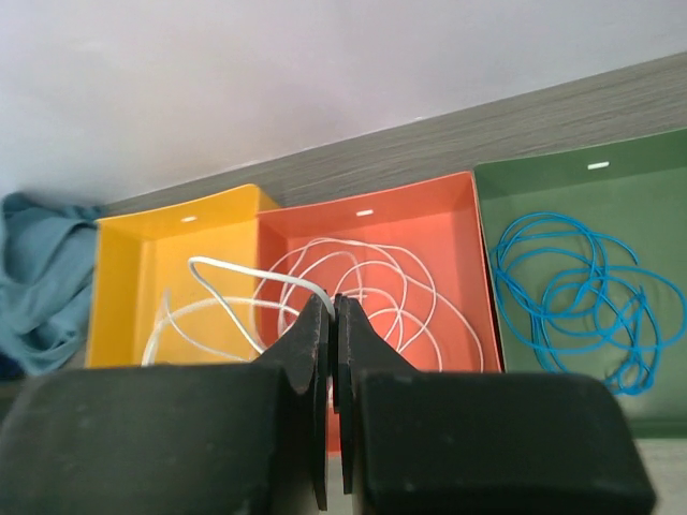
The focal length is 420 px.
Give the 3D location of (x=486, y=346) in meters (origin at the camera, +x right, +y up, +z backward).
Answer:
(0.114, -0.071, -0.336)

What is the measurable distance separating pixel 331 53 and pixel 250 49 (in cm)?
6.1

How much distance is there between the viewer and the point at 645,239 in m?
0.32

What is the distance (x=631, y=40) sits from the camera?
336 millimetres

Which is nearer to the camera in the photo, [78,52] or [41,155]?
[78,52]

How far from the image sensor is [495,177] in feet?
1.09

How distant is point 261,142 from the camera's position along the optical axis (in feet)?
1.40

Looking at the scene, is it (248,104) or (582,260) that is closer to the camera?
(582,260)

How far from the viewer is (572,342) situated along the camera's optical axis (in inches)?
12.60

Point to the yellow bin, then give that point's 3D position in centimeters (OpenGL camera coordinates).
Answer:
(130, 291), at (-23.0, -3.7, -44.7)

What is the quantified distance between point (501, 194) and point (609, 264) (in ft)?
0.33

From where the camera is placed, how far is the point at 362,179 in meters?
0.42

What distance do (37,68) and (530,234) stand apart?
407 mm

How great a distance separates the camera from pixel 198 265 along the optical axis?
1.468 ft

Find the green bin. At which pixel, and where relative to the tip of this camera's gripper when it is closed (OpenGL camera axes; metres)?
[644,173], offset (0.243, 0.085, -0.185)

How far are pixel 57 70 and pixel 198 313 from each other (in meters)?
0.24

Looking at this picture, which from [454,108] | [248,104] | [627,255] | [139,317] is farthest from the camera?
[139,317]

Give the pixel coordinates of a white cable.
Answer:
(231, 267)

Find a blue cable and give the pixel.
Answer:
(569, 291)

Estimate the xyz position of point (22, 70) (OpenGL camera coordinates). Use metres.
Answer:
(-0.242, 0.140, -0.311)

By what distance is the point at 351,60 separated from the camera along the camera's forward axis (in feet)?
1.09
